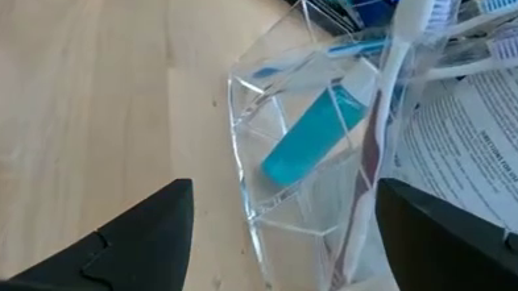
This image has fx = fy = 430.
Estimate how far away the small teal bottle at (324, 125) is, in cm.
25.4
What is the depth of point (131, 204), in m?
0.196
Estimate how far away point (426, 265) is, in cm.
8.2
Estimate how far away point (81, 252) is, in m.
0.066
